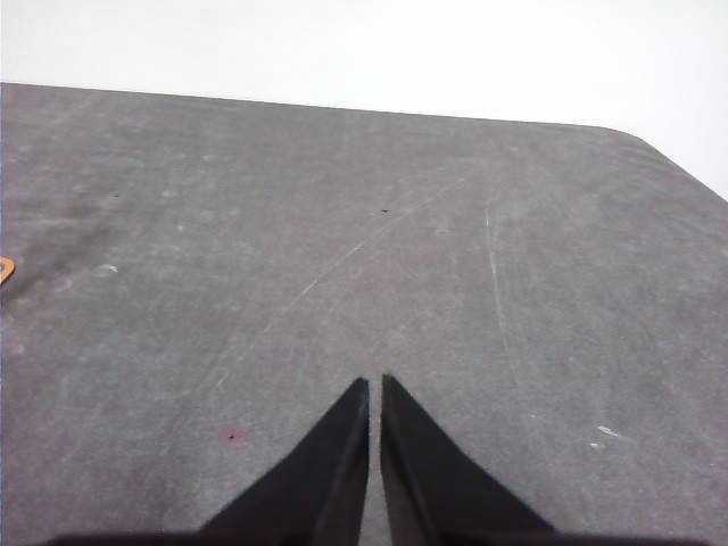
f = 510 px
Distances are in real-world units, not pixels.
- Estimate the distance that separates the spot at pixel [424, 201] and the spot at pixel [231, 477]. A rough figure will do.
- 31cm.
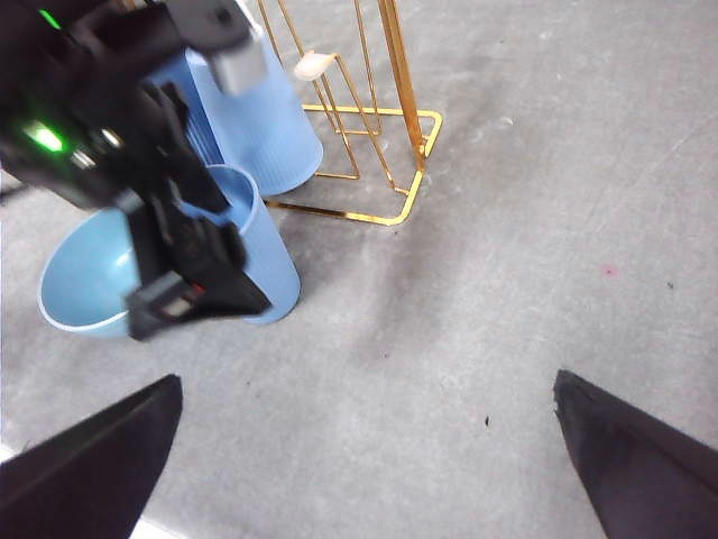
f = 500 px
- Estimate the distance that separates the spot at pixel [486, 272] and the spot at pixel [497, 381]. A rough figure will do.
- 8cm.
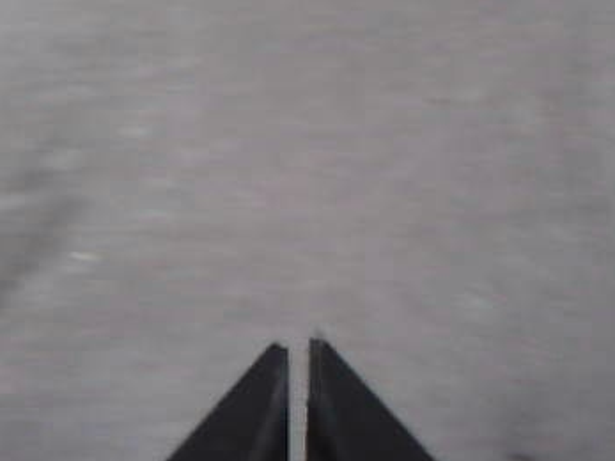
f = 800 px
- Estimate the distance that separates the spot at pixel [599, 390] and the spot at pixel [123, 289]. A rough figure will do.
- 21cm.
